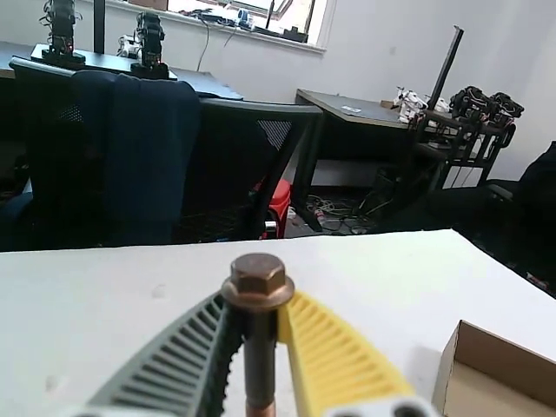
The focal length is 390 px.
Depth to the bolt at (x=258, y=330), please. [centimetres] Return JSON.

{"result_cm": 11.5}

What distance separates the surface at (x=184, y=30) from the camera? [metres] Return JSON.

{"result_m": 2.198}

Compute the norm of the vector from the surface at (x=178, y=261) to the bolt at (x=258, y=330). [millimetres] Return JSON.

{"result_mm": 507}

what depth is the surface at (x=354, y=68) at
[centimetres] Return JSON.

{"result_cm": 259.1}

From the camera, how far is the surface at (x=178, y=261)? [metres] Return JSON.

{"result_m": 0.599}

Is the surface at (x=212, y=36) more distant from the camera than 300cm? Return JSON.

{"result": false}

